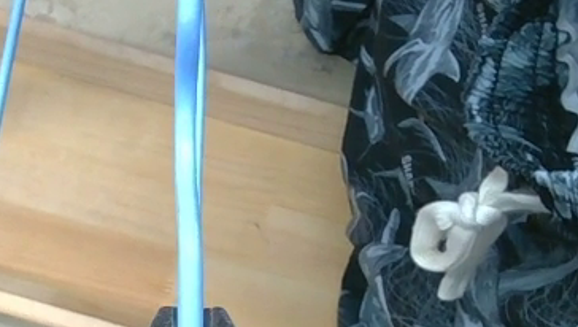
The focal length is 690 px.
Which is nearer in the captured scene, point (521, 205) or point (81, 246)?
point (521, 205)

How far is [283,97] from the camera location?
0.571 meters

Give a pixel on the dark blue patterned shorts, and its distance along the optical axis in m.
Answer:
(531, 270), 0.293 m

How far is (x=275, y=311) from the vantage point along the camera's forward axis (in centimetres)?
53.8

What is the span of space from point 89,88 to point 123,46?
55 mm

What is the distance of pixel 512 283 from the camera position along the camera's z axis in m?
0.293

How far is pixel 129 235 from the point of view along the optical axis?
21.26 inches

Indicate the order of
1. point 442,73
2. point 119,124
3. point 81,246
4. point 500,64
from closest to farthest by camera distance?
point 500,64 → point 442,73 → point 81,246 → point 119,124

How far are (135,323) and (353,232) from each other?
18.4 centimetres

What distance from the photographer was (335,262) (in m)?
0.567

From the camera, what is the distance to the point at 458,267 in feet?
0.994

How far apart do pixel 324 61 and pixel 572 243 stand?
0.402 meters

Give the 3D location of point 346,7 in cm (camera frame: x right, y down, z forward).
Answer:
(4.4, -12.6, 59.7)

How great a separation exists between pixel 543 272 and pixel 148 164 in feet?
1.179

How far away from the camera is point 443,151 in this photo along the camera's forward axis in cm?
41.4

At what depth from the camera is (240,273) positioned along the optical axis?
21.49 inches

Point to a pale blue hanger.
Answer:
[191,96]

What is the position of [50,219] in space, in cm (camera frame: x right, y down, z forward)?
(-19.2, 4.4, 53.2)

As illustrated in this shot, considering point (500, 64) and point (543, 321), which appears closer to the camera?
point (543, 321)
